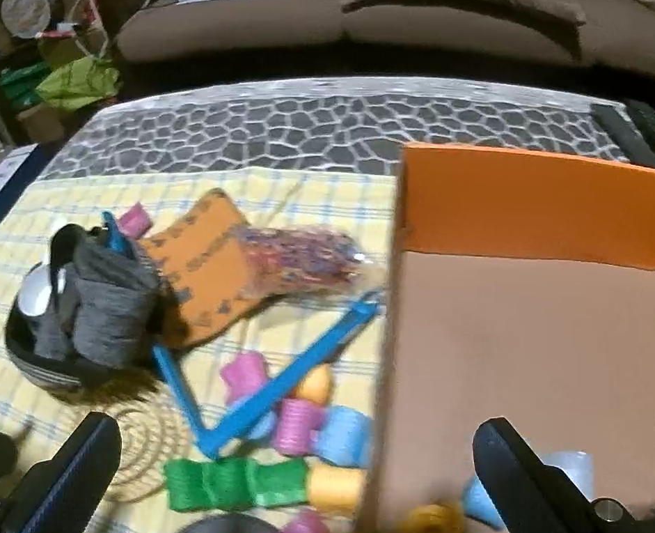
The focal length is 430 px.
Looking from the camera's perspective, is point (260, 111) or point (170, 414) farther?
point (260, 111)

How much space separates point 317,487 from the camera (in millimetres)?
200

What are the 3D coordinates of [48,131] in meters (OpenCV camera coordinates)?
(-1.004, -0.514, 1.271)

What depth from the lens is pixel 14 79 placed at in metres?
1.191

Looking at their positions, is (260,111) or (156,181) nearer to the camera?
(156,181)

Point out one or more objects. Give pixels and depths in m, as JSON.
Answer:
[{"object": "orange cardboard box", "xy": [550, 205], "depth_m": 0.267}, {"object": "orange lid", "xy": [204, 262], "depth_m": 0.320}, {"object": "dark woven basket", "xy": [51, 373], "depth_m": 0.216}]

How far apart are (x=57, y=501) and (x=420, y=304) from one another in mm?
256

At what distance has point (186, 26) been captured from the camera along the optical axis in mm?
893

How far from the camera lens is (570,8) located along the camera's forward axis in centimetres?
67.2

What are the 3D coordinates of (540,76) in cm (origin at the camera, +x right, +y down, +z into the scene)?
(49.2, -43.7, 83.0)

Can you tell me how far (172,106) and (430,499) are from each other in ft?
1.791

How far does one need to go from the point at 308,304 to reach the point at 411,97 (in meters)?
0.314

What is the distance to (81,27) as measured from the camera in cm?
103.7

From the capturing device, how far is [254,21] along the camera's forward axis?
869mm

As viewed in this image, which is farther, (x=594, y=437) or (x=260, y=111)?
(x=260, y=111)

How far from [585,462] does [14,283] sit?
1.603 feet

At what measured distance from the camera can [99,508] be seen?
8.20 inches

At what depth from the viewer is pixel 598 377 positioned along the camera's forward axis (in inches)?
9.40
